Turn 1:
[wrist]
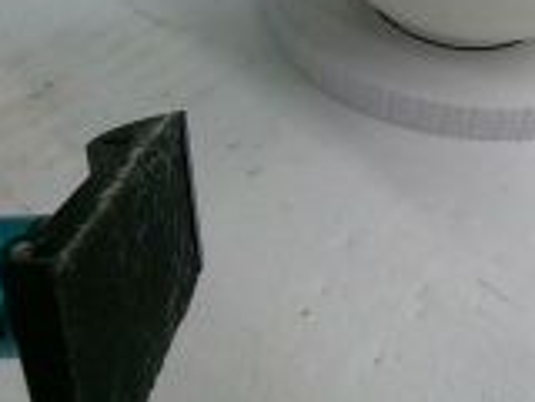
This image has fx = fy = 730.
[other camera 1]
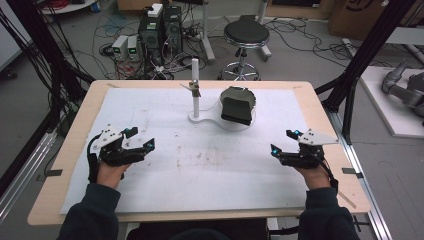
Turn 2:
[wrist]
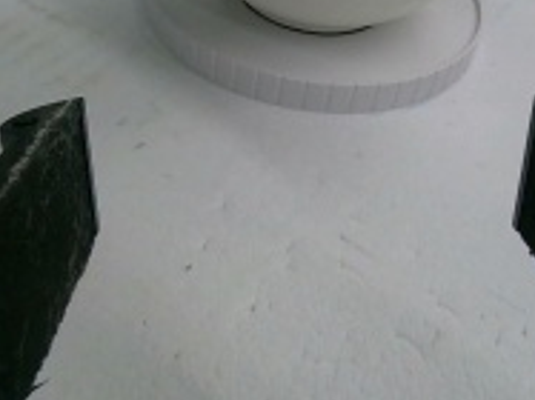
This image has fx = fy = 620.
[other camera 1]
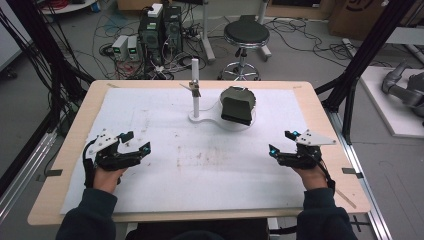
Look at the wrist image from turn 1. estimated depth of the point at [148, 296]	100 mm
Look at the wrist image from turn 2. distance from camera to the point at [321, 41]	272 mm
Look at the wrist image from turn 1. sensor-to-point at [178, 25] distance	307 mm
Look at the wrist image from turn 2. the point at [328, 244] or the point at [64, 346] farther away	the point at [328, 244]
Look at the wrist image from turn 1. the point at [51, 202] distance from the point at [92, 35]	90 mm
